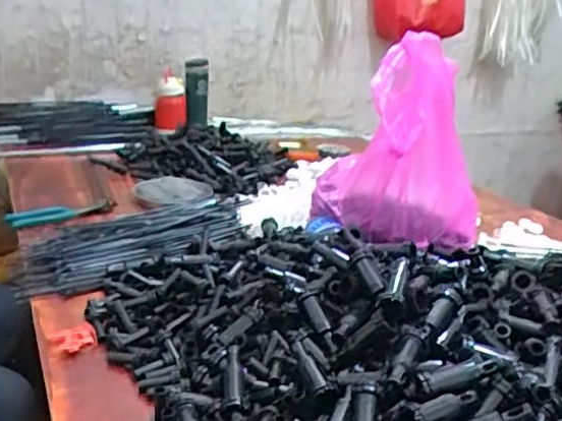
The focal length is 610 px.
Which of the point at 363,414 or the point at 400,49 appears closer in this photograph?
the point at 363,414

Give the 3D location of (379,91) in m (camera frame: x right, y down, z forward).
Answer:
(0.127, -0.155, 0.794)

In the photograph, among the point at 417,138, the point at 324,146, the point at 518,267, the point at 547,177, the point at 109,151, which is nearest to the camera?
the point at 518,267

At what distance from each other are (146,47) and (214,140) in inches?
24.76

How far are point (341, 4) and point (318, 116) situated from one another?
0.325 metres

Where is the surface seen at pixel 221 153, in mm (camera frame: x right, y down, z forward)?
(-118, -114, 1201)

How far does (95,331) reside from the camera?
0.628 metres

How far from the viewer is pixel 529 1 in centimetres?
190.3

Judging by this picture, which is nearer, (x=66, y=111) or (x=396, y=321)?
(x=396, y=321)

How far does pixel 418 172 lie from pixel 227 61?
1078 mm

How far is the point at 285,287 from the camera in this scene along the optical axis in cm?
63.2

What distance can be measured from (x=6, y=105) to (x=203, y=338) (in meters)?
1.031

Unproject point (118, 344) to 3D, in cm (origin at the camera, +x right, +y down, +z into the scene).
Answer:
(-16.1, 13.3, 60.0)

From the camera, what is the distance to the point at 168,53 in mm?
1787

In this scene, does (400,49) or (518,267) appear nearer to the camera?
(518,267)

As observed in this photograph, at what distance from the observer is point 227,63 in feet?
5.839

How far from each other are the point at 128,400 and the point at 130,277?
0.202 meters

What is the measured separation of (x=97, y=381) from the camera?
0.563 m

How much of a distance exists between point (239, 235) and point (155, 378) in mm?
304

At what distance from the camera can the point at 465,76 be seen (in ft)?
6.628

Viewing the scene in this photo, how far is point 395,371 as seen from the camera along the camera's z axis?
0.471m

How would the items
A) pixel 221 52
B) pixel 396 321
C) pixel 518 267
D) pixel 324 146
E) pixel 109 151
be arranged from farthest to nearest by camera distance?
pixel 221 52
pixel 324 146
pixel 109 151
pixel 518 267
pixel 396 321

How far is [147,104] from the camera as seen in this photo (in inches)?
64.40
